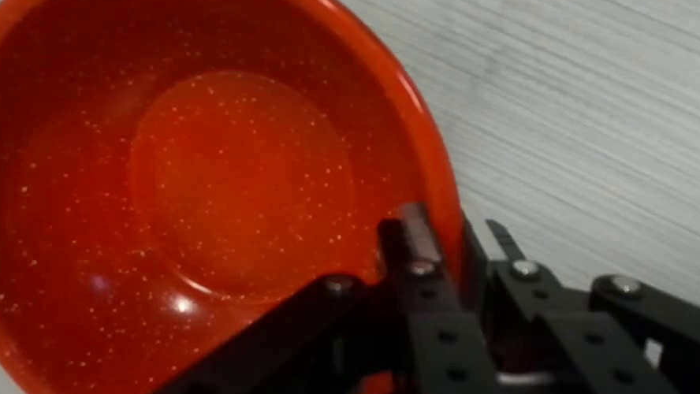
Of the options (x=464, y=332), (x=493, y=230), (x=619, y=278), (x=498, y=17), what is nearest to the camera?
(x=464, y=332)

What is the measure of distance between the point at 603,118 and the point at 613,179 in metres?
0.02

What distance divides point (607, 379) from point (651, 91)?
123 mm

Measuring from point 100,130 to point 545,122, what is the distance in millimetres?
157

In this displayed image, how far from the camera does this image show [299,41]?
17.7 centimetres

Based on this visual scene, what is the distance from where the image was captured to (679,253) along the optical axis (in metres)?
0.19

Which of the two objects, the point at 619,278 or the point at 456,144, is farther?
the point at 456,144

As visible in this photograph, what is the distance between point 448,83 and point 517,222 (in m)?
0.05

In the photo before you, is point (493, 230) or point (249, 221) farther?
point (249, 221)

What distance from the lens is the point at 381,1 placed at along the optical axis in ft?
0.64

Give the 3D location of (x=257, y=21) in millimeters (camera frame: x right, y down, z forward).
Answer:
(-29, -54, 177)

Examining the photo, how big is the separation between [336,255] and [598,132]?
97 millimetres

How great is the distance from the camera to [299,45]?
18.0 centimetres

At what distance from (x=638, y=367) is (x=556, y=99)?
4.52 inches

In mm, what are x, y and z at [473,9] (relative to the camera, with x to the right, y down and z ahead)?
(40, -61, 189)

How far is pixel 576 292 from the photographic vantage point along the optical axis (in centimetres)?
13.1

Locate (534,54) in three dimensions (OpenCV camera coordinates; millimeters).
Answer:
(60, -46, 188)

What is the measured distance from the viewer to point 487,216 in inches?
8.08

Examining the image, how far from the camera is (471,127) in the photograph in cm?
19.9

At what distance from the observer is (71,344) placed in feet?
0.64

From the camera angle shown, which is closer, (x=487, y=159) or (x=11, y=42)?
(x=11, y=42)

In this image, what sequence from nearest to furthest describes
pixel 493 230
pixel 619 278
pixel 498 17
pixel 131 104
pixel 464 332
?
pixel 464 332 < pixel 619 278 < pixel 493 230 < pixel 498 17 < pixel 131 104

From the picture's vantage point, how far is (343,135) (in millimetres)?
197
